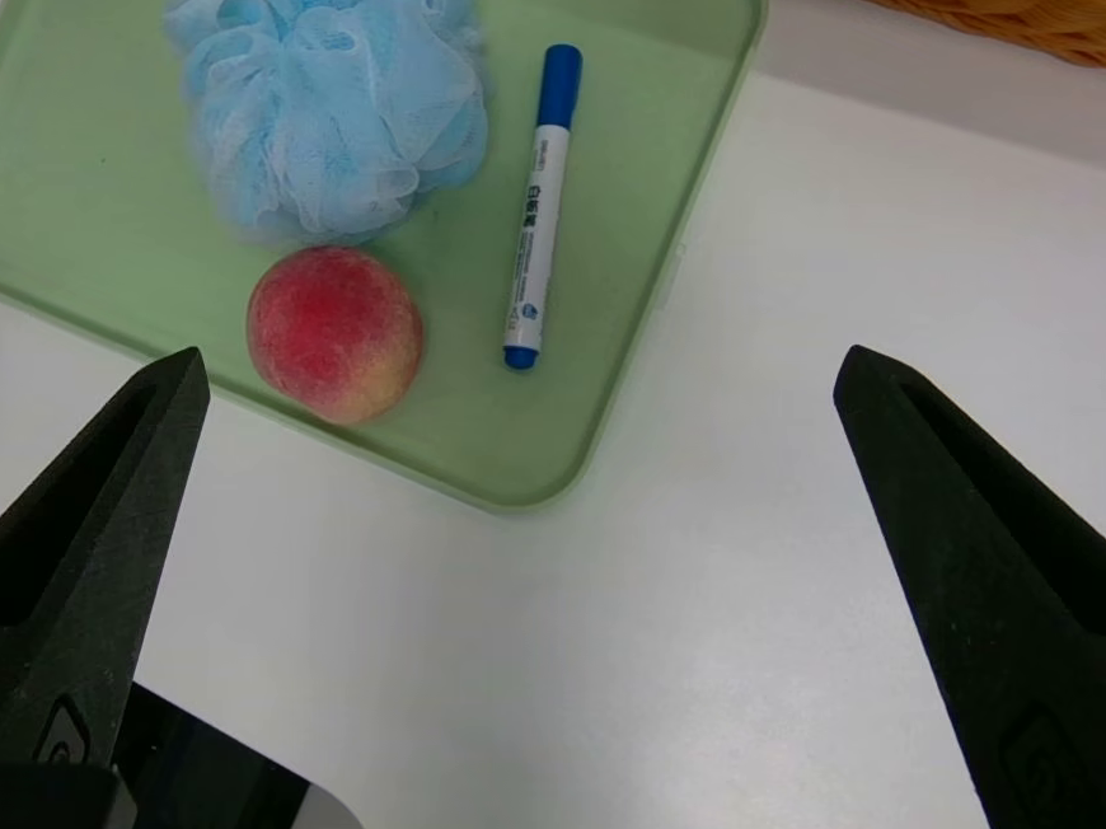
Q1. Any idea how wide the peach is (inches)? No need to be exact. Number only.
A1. 3

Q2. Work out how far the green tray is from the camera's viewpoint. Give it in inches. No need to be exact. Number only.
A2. 17

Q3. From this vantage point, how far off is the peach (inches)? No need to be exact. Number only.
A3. 13

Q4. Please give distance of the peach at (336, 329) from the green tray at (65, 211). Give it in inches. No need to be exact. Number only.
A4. 8

